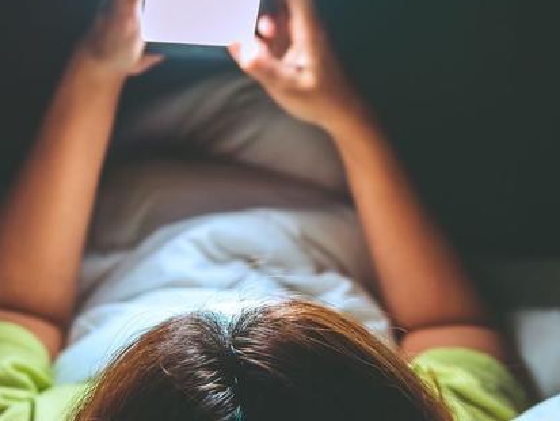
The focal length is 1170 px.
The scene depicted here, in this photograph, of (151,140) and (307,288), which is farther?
(151,140)

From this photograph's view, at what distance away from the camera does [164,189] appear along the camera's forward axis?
122 centimetres

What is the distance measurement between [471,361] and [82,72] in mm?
449

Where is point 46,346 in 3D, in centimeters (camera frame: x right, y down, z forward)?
(-20, 12, 104)

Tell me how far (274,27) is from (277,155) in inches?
7.5

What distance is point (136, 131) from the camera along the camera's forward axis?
1.31m

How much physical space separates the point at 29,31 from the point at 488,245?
653 mm

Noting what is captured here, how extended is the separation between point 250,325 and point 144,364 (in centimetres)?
6

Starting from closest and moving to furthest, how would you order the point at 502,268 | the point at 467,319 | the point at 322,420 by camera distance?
the point at 322,420
the point at 467,319
the point at 502,268

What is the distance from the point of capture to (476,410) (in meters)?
0.86

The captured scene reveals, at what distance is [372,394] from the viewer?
591 millimetres

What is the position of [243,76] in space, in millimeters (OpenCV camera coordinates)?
(-40, -150, 1324)

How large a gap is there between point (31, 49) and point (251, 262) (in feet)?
1.62

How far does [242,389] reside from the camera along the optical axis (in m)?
0.58

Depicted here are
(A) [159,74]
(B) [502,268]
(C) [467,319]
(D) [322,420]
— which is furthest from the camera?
(A) [159,74]

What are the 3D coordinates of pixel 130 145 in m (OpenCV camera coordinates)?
(-0.16, -0.07, 1.31)

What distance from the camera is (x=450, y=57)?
1.51 m

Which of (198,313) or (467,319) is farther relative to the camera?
(467,319)

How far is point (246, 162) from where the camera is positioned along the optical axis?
1.28 metres

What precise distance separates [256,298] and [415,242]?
1.38 ft

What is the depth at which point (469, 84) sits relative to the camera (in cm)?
153

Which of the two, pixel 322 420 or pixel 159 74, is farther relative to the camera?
pixel 159 74

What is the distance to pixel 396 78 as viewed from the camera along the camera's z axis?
1517 millimetres
